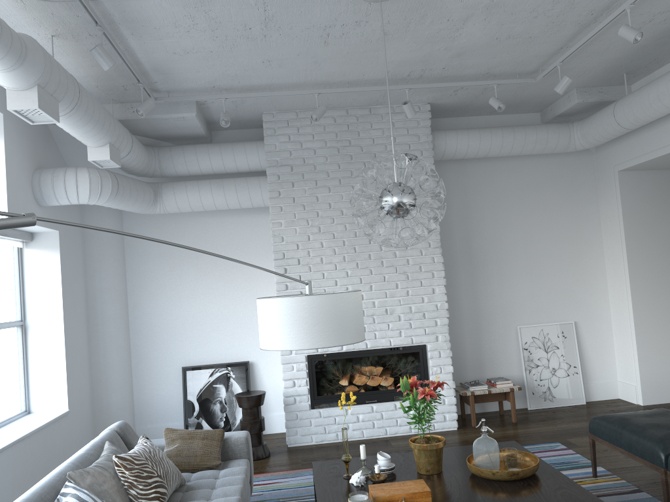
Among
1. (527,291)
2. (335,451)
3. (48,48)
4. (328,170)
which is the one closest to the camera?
(48,48)

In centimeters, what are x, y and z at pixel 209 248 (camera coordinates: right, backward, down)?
(-132, -611, -3)

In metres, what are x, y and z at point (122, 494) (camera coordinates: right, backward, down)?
(-1.07, -2.91, 1.22)

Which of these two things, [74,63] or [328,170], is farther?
[328,170]

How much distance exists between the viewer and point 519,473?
2.98 meters

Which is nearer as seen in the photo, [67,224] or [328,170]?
[67,224]

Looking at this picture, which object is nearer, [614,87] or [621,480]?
[621,480]

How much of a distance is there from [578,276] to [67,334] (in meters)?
5.23

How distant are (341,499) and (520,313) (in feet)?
13.0

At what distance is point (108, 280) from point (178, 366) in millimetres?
1124

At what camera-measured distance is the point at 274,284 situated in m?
6.13

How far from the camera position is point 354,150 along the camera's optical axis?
569 cm

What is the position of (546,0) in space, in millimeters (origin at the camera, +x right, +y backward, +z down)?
(1372, -3773, -1627)

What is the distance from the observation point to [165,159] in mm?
5646

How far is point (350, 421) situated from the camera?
18.1 feet

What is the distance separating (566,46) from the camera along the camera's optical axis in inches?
180

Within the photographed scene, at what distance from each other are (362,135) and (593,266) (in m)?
2.99

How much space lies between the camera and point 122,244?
599 cm

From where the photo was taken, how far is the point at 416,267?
5665 millimetres

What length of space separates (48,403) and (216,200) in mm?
2337

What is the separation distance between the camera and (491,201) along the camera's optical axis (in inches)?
251

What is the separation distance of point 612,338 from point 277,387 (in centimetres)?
370

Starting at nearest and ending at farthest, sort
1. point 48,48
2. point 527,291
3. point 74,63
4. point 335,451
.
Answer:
point 48,48 → point 74,63 → point 335,451 → point 527,291
